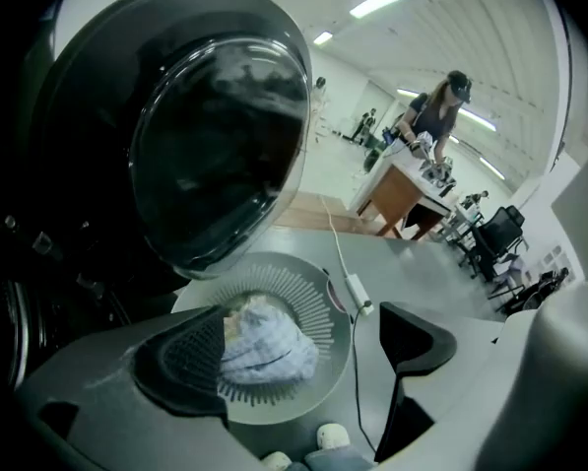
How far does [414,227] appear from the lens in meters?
1.26

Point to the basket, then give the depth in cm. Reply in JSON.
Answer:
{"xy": [314, 279], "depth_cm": 36.6}

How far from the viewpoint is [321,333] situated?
1.171ft

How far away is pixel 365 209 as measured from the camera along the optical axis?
1251 millimetres

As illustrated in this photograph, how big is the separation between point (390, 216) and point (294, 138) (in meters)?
1.02

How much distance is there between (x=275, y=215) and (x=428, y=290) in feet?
3.99

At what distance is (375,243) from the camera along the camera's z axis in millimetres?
950

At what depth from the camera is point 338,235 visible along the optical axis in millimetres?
892

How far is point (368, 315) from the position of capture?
0.60m

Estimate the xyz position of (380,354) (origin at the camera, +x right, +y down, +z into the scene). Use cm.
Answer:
(37.5, 53.0, 49.2)

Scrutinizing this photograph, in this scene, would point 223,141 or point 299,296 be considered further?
point 299,296

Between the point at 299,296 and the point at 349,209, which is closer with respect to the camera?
the point at 299,296

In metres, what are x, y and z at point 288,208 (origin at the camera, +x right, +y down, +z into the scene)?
(-0.044, -0.200, 1.083)

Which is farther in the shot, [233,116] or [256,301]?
[256,301]

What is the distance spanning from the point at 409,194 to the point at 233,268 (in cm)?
108.9

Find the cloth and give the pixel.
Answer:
(264,342)

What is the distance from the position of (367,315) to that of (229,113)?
800 mm

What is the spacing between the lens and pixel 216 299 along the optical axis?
366 mm

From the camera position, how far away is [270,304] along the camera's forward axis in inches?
20.73
